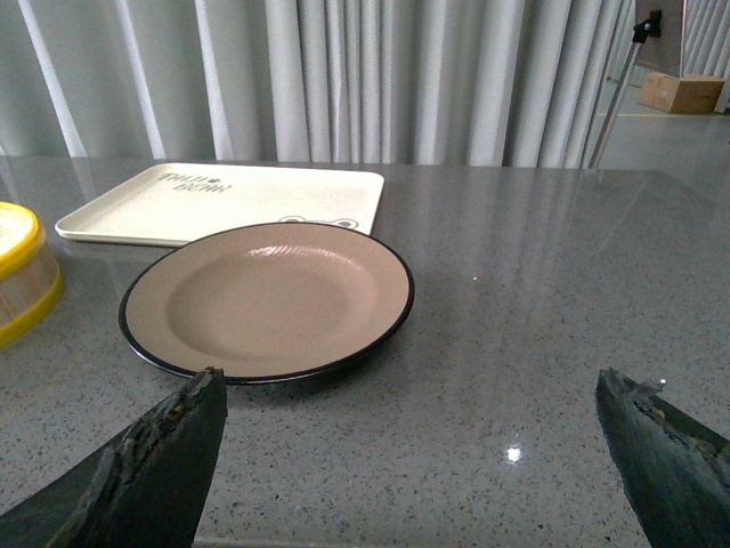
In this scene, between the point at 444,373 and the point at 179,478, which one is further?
the point at 444,373

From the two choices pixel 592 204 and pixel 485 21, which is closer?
pixel 592 204

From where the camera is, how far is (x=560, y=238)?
0.544 metres

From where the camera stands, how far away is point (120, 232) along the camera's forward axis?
542mm

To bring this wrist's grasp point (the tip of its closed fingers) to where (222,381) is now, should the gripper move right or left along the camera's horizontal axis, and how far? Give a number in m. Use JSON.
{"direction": "left", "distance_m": 0.039}

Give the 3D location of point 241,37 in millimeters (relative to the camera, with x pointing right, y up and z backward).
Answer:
(-194, 379, -704)

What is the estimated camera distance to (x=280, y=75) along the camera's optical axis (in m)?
0.716

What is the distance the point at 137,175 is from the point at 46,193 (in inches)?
5.06

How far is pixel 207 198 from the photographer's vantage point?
64.1 centimetres

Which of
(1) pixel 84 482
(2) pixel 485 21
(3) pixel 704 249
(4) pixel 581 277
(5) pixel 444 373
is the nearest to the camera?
(1) pixel 84 482

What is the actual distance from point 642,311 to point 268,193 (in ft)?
1.598

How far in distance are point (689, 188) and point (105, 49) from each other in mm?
960

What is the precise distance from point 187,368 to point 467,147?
0.667 meters

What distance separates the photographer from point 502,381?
1.096 ft

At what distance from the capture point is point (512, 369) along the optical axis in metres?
0.345

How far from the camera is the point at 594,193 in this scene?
67.2 centimetres

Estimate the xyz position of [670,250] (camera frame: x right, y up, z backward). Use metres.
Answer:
(0.351, 0.034, -0.519)

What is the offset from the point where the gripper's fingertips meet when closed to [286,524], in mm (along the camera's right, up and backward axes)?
(-49, -107, -138)

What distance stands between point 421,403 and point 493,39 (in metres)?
0.615

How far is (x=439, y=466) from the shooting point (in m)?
0.270

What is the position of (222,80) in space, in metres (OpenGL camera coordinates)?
(-0.224, 0.313, -0.710)

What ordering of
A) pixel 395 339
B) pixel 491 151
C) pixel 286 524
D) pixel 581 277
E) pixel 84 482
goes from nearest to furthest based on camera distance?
pixel 84 482 → pixel 286 524 → pixel 395 339 → pixel 581 277 → pixel 491 151

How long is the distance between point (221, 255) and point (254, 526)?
25.0 centimetres

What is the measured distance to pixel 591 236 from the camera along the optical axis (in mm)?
547

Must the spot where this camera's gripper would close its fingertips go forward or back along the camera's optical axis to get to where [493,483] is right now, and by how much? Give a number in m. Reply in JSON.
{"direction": "forward", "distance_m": 0.161}

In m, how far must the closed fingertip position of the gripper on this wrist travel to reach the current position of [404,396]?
0.228

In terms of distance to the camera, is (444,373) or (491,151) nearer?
(444,373)
